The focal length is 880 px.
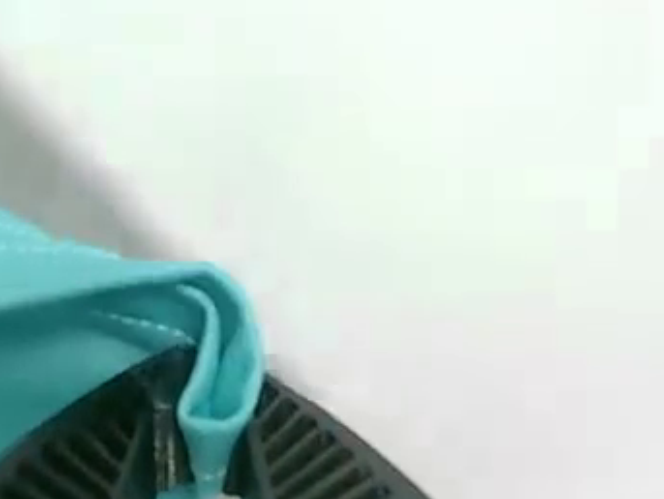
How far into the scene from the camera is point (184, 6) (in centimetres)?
41.3

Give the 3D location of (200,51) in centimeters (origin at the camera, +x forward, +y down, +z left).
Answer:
(41.3, -9.5, 6.3)

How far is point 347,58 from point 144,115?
10.3 cm

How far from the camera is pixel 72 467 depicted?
0.334 feet

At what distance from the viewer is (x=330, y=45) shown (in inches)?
15.84

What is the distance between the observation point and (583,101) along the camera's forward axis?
15.69 inches

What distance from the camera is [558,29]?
0.397 m

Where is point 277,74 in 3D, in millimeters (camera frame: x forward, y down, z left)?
(405, -81, 25)

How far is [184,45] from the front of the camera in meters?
0.414

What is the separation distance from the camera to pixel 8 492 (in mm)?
95

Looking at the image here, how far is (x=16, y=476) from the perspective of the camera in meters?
0.099

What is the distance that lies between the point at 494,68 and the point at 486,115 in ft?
0.069

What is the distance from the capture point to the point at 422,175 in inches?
15.84

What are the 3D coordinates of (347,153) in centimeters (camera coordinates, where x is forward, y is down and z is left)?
(40.2, -4.4, -0.7)

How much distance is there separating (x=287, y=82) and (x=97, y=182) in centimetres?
10.9
